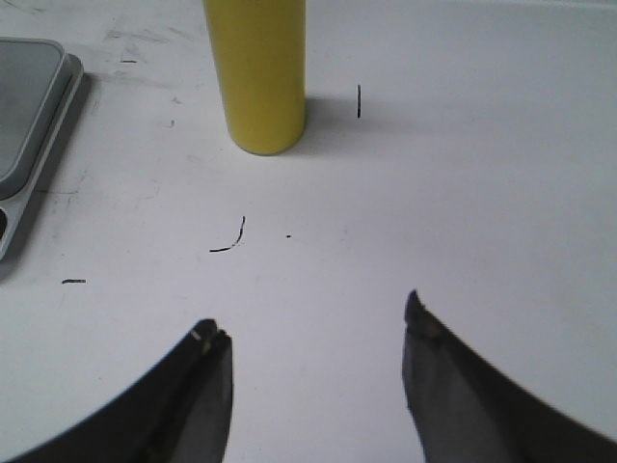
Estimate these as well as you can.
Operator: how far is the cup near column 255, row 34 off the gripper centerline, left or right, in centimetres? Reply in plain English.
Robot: Measured sideways from the fingers, the position of the cup is 3.3 cm to the left.
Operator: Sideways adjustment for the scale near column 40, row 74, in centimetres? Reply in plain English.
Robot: The horizontal offset in the image from the tool tip to the scale is 20.9 cm to the left.
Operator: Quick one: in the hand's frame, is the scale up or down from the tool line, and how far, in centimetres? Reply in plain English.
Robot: The tool-frame vertical offset from the gripper line to the scale comes out to 4.6 cm up.
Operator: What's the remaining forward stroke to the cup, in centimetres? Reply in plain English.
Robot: Along the tool axis, the cup sits beyond the tool tip by 19.9 cm.
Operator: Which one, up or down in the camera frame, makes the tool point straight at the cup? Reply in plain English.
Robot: To point right at the cup, the image-frame shift for the gripper is up.
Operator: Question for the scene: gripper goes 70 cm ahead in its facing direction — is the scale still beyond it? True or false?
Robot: false
